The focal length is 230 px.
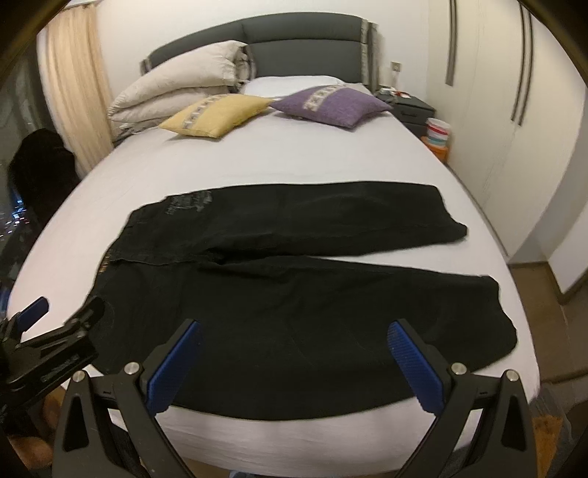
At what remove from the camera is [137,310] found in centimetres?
28.1

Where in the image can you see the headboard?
[294,40]

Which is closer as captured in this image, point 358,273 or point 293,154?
point 358,273

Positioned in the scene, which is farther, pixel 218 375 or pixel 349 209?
pixel 349 209

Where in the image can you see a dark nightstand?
(413, 107)

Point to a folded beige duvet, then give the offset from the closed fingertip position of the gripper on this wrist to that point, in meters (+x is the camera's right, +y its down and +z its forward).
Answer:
(176, 85), offset (-0.719, -1.084, 0.820)

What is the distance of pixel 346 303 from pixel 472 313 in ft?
0.638

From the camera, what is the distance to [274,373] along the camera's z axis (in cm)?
23.1

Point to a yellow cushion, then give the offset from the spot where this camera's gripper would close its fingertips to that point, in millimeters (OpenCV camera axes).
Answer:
(217,114), offset (-306, -597, 603)

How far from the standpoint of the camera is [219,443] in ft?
0.590

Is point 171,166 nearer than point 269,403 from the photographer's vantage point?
No

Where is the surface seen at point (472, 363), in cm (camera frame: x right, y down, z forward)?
(23.5, 14.1, 20.3)

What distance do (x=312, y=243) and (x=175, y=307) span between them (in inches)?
8.85

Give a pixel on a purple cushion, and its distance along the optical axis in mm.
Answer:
(331, 105), 722 mm

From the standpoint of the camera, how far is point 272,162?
0.558 metres

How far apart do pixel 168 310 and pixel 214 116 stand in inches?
30.78

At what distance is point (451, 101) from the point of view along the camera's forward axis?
1144 millimetres

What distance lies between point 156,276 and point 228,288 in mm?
136

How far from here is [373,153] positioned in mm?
570

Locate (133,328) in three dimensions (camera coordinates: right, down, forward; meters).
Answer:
(-0.239, 0.107, 0.262)

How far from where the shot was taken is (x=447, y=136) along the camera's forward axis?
1234 mm

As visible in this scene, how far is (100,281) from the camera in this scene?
0.318 m
